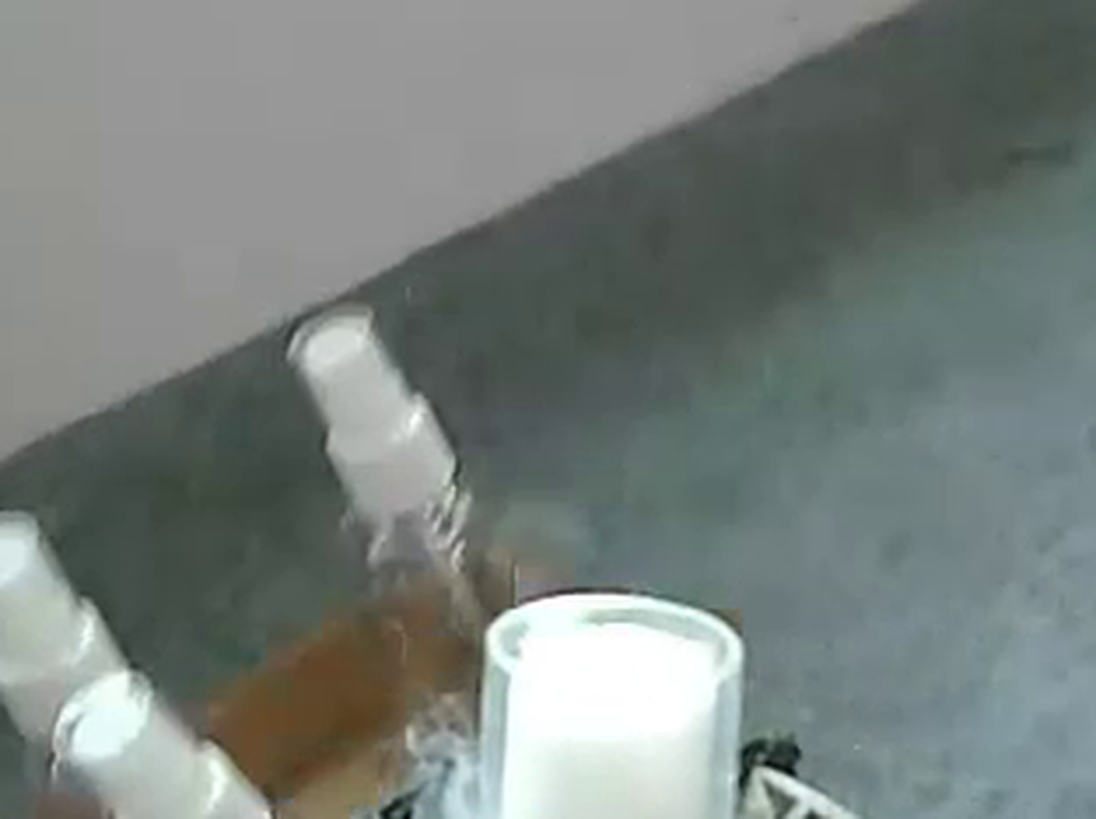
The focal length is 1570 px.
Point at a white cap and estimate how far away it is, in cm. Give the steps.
Location: (390, 456)
Opposite edges: (321, 316), (418, 510)
Size in the image = sqrt((418 - 321)^2 + (510 - 316)^2) = 217 px
Physical size ≈ 4.5 cm
Distance from the camera = focal length * physical size / size in the image = 1570 * 4.5 / 217 = 32.6 cm
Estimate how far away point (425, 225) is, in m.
0.551
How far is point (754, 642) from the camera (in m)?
0.433
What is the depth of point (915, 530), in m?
0.453
